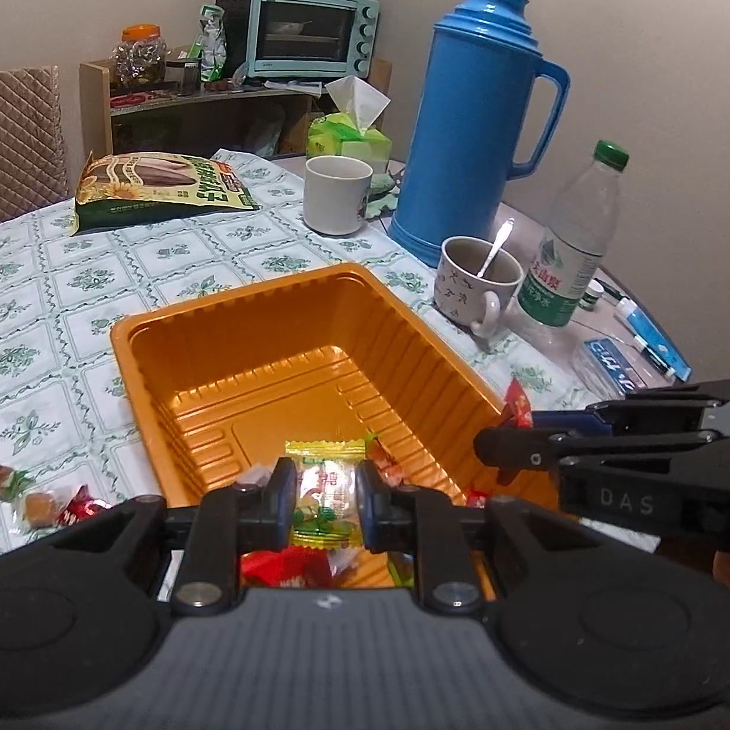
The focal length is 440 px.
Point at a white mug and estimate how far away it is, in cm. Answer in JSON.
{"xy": [335, 181], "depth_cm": 47.5}
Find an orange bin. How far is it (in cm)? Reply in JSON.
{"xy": [230, 375], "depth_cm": 34.4}
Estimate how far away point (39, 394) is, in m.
0.303
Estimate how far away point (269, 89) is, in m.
1.024
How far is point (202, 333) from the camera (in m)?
0.314
